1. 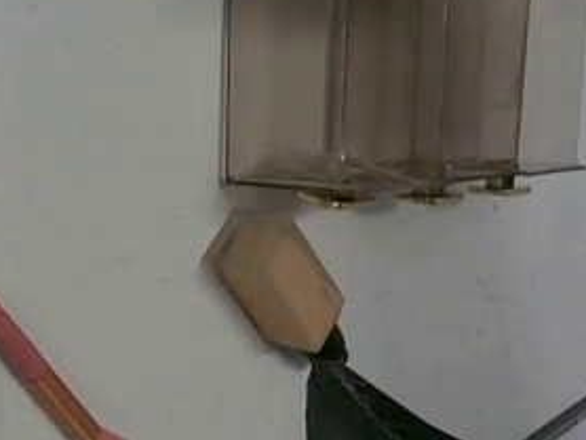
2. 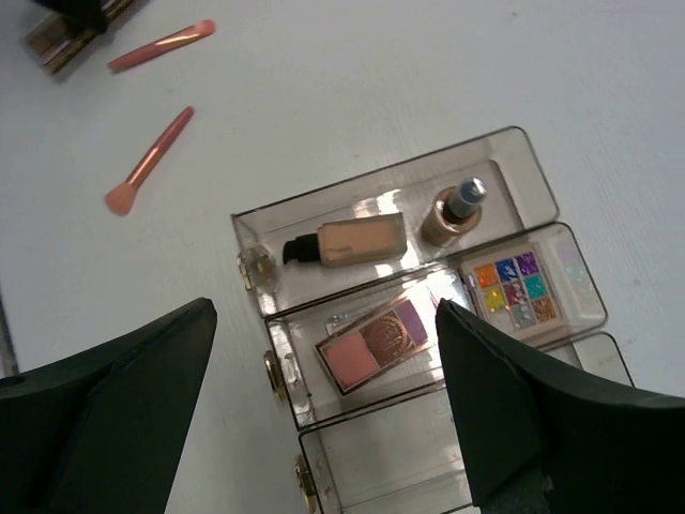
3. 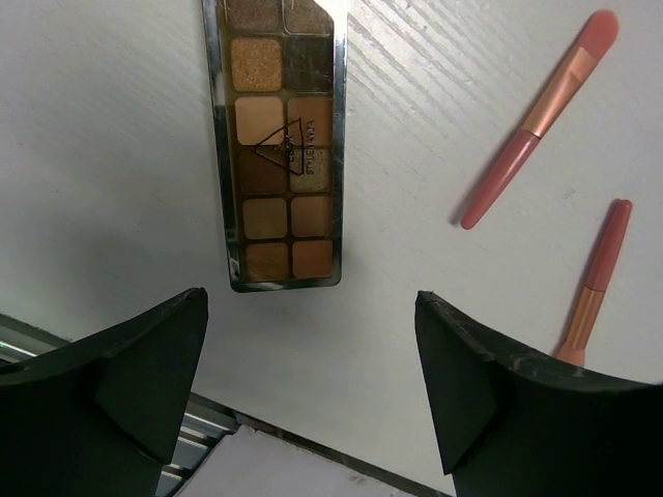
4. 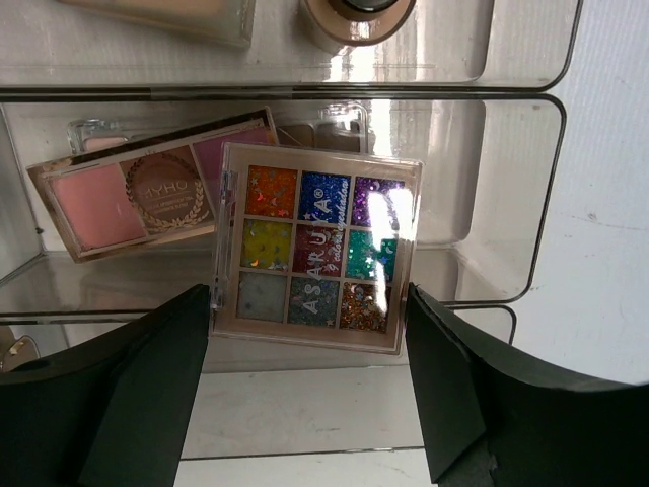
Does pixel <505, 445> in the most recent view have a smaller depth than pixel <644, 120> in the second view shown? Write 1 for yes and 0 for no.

1

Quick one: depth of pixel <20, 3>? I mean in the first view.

roughly 11.0 inches

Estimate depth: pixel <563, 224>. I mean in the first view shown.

roughly 27.0 inches

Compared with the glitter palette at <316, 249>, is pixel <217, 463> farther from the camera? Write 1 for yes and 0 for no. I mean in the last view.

1

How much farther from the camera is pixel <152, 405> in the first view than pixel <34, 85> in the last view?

6.9 inches

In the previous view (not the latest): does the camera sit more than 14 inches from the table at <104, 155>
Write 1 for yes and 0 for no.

0

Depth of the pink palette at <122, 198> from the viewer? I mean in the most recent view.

roughly 6.8 inches

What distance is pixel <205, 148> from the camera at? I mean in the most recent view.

roughly 6.6 inches

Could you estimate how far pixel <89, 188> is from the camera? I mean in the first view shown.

roughly 12.2 inches

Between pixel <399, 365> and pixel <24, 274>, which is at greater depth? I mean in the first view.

pixel <399, 365>

